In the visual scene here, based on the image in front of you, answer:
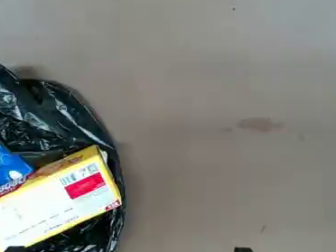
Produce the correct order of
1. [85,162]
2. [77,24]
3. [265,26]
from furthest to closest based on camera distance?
[265,26] → [77,24] → [85,162]

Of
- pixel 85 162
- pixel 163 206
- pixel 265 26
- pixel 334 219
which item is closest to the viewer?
pixel 85 162

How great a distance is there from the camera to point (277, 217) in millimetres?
661

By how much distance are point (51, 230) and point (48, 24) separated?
305 millimetres

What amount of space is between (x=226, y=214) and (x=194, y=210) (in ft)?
0.198

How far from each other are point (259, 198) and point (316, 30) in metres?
0.302

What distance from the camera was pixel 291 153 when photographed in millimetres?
630

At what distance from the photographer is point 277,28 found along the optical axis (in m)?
0.570

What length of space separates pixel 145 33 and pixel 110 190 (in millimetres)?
242

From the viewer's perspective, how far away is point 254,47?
0.572 metres

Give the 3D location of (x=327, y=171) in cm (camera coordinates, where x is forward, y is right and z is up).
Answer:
(65.2, 29.1, -8.3)

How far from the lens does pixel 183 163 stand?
0.603m

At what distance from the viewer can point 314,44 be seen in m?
0.587

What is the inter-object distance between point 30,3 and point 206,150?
35.8 cm

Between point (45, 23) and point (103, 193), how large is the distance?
0.867ft

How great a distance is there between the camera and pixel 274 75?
58.9cm

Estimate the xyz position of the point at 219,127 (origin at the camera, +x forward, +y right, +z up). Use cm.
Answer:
(59.6, 8.5, -0.2)

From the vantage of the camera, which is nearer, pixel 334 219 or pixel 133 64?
pixel 133 64

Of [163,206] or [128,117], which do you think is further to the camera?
[163,206]

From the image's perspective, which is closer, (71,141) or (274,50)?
(71,141)

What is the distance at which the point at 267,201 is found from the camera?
64.8 cm

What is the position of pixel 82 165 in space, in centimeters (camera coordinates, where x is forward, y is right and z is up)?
(48.0, -11.9, -5.4)

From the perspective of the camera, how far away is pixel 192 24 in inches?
21.52
